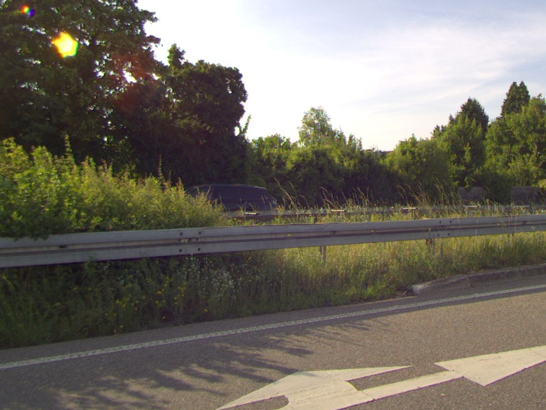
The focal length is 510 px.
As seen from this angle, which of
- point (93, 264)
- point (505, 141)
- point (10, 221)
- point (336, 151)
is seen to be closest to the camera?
point (10, 221)

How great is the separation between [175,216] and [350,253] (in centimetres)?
259

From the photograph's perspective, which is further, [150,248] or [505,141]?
[505,141]

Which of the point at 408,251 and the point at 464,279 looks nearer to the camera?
the point at 464,279

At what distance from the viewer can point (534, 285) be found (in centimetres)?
673

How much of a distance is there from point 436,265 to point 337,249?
1.43 meters

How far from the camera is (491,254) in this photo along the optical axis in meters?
7.78

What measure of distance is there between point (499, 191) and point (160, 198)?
35.0 metres

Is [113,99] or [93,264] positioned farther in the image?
[113,99]

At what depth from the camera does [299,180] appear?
2852 centimetres

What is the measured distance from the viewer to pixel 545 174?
41.0 m

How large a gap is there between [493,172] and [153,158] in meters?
25.1

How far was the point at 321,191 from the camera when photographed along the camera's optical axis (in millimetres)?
28795

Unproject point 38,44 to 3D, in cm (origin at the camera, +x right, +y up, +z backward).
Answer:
(-915, 607, -2065)

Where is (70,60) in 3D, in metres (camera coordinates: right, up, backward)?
(-9.12, 6.30, -23.67)

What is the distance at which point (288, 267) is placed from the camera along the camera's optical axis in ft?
22.5

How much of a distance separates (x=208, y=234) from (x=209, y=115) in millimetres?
19844

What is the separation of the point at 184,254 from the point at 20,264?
5.45 feet

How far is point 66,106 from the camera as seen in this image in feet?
71.0

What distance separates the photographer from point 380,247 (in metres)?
7.58

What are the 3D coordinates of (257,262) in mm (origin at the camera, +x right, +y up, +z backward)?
(-196, -724, -6808)

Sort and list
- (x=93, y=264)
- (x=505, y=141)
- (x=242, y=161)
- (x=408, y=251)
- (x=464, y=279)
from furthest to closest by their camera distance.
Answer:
1. (x=505, y=141)
2. (x=242, y=161)
3. (x=408, y=251)
4. (x=464, y=279)
5. (x=93, y=264)

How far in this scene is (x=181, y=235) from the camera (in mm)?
6094
